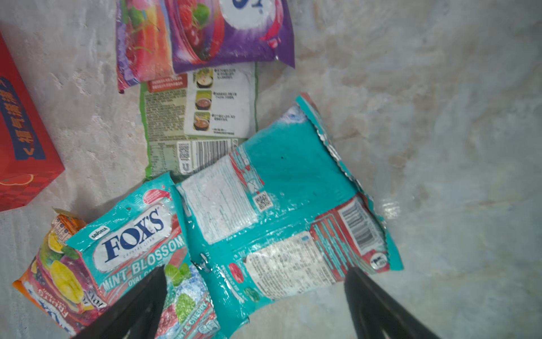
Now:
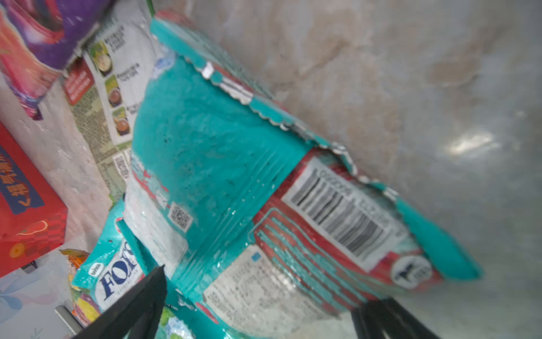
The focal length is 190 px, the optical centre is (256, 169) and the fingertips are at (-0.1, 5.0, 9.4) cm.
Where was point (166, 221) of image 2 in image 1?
[248, 200]
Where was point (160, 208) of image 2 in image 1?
[247, 191]
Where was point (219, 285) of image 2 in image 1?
[265, 251]
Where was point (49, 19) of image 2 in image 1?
[201, 51]
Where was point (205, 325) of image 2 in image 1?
[217, 286]
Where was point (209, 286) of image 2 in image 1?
[255, 251]
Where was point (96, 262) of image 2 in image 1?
[103, 226]
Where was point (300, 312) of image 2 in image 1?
[316, 273]
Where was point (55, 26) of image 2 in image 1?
[202, 57]
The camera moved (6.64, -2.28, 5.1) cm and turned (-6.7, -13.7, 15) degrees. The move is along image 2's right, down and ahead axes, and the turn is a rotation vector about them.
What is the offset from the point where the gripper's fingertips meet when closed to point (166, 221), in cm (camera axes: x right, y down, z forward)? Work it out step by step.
In image 1: (248, 200)
Lens distortion: small
Without the rotation = (248, 200) rotated by (6.7, 13.7, -15) degrees = (299, 173)
Disparity in x = 299 − 166 = 133 px
Pixels from centre = 299 − 256 = 43 px
Depth = (focal length × move right − pixels from centre × move ahead) ÷ disparity = (190 × 6.64 − 43 × 5.1) ÷ 133 = (1261.6 − 219.3) ÷ 133 = 1042.3 ÷ 133 = 7.8 cm
Right of the camera = (x − centre x) × depth ÷ focal length = (166 − 256) × 7.8 ÷ 190 = -3.7 cm
Down from the camera = (y − centre y) × depth ÷ focal length = (221 − 169) × 7.8 ÷ 190 = 2.1 cm
From the fingertips = (right, down, depth) − fingertips = (-3.7, 2.1, 7.8) − (-0.1, 5.0, 9.4) = (-3.6, -2.9, -1.6) cm
Between the fingers? no
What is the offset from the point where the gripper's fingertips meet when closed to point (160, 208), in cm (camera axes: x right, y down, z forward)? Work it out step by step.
In image 1: (247, 191)
Lens distortion: small
Without the rotation = (247, 191) rotated by (6.7, 13.7, -15) degrees = (296, 165)
Disparity in x = 296 − 160 = 136 px
Pixels from centre = 296 − 256 = 40 px
Depth = (focal length × move right − pixels from centre × move ahead) ÷ disparity = (190 × 6.64 − 40 × 5.1) ÷ 136 = (1261.6 − 204) ÷ 136 = 1057.6 ÷ 136 = 7.8 cm
Right of the camera = (x − centre x) × depth ÷ focal length = (160 − 256) × 7.8 ÷ 190 = -3.9 cm
Down from the camera = (y − centre y) × depth ÷ focal length = (208 − 169) × 7.8 ÷ 190 = 1.6 cm
From the fingertips = (right, down, depth) − fingertips = (-3.9, 1.6, 7.8) − (-0.1, 5.0, 9.4) = (-3.8, -3.4, -1.6) cm
Between the fingers? no
